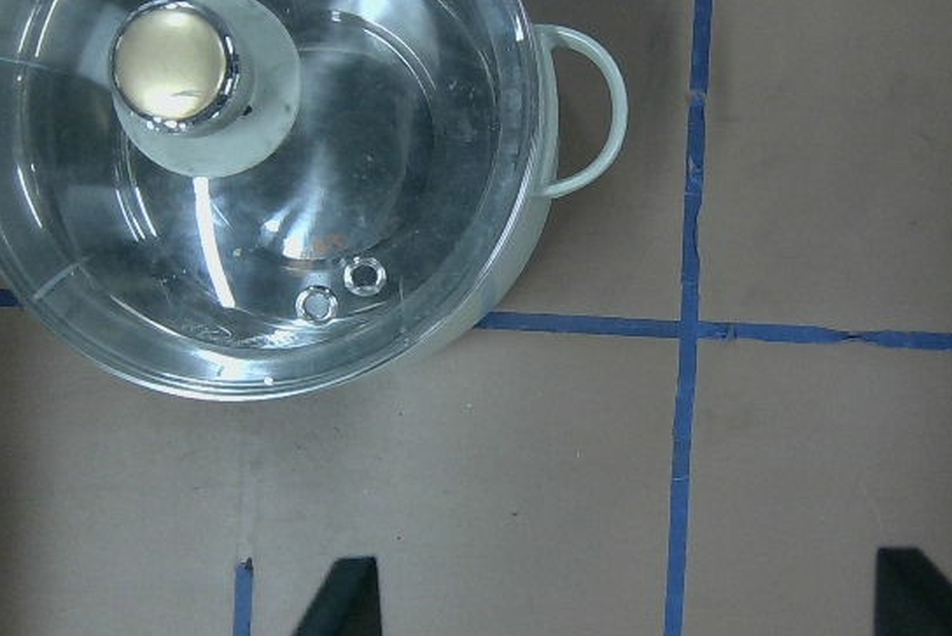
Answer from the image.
What's the camera's distance to the lid? In m, please. Leave out the unit.
Answer: 0.29
To line the hand up with the lid, how far left or right, and how far up or down? In m, please.
Answer: left by 0.12, up by 0.12
